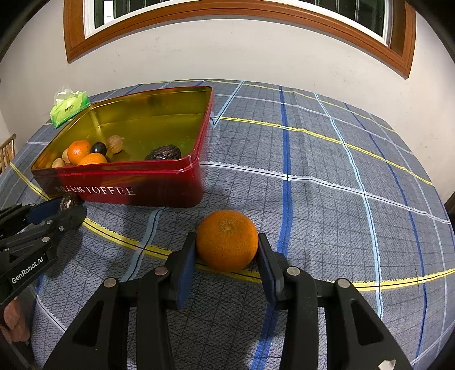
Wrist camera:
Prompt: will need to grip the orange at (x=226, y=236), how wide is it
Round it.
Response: 4 centimetres

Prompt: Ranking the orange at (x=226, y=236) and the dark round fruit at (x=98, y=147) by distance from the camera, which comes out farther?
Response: The dark round fruit

